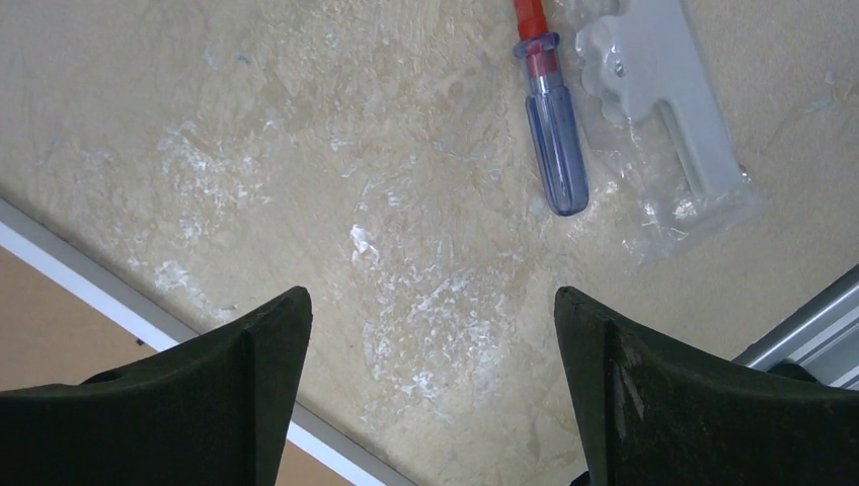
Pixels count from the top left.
### If I'm looking through this camera, how far away is the screwdriver near <550, 100>? Round it.
about 19 cm

### left or right of the jaws: the screwdriver near <550, 100>
right

